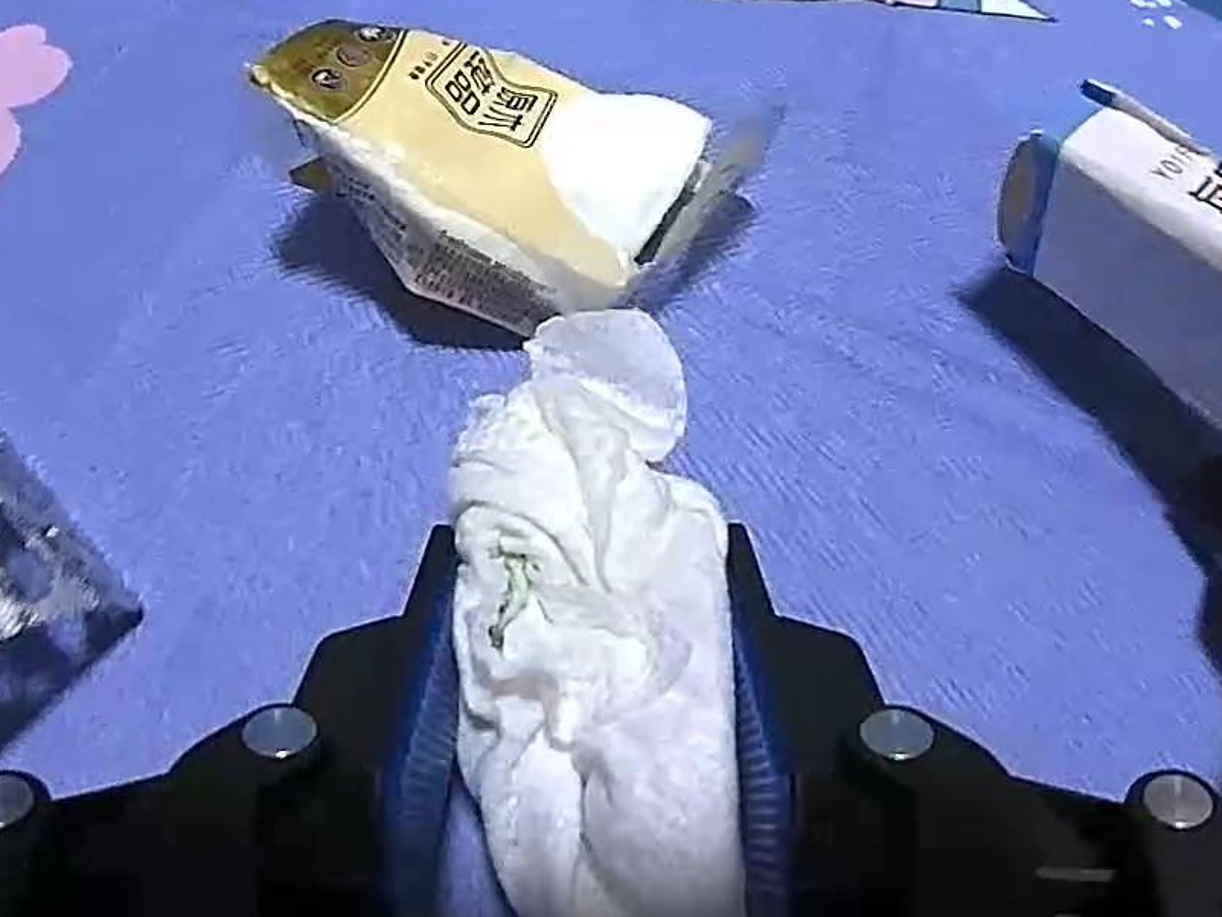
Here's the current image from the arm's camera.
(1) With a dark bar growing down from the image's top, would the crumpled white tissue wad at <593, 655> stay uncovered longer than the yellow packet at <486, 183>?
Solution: Yes.
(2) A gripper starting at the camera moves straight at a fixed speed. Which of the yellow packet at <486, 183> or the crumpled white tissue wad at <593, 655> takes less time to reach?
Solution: The crumpled white tissue wad.
